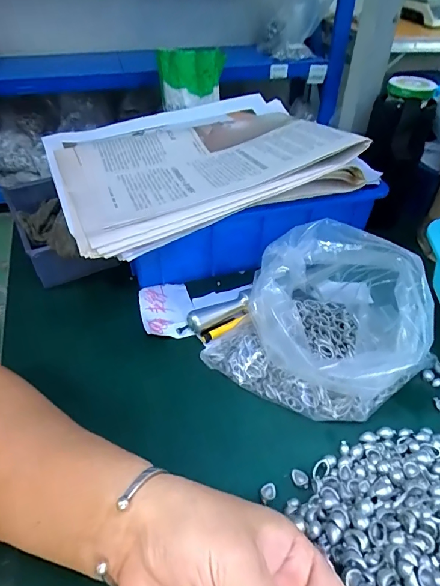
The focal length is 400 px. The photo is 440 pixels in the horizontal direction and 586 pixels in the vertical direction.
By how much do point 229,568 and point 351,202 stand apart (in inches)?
14.19

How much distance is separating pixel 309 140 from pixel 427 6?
5.538 feet

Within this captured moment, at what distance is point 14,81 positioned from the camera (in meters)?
1.710

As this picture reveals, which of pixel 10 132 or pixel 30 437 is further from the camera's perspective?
pixel 10 132

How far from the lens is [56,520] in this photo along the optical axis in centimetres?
20.8

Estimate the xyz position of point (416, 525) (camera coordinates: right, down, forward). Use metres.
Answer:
(0.113, 0.134, 0.233)

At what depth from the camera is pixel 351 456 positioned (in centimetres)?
29.7

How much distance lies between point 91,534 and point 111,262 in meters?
0.297

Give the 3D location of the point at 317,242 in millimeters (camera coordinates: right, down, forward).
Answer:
(89, -46, 368)

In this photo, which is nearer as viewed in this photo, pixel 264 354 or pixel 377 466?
pixel 377 466

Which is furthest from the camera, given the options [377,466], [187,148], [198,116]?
[198,116]

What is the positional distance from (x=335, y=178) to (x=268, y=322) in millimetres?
157

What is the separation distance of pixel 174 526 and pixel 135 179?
1.055ft

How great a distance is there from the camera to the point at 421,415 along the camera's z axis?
0.326 m

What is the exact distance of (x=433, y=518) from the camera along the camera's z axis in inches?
9.28

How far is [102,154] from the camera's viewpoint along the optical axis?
0.440 metres

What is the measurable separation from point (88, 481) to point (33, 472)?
33 mm

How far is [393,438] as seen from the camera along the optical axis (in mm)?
308

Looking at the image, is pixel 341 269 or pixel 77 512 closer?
pixel 77 512

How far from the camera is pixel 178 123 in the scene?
19.67 inches

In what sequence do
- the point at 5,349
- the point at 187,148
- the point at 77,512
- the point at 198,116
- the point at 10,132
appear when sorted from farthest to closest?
the point at 10,132, the point at 198,116, the point at 187,148, the point at 5,349, the point at 77,512

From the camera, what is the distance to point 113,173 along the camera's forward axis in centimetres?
41.2

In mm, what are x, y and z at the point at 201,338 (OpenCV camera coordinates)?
(-18, 43, 376)
